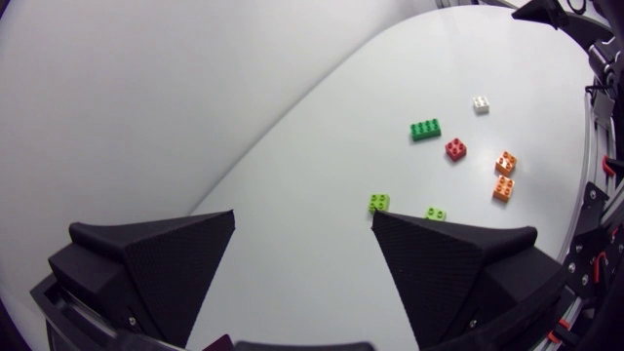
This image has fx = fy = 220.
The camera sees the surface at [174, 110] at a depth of 24.5 inches.
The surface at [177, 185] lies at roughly 28.3 inches from the camera.
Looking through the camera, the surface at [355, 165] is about 18.5 inches away.
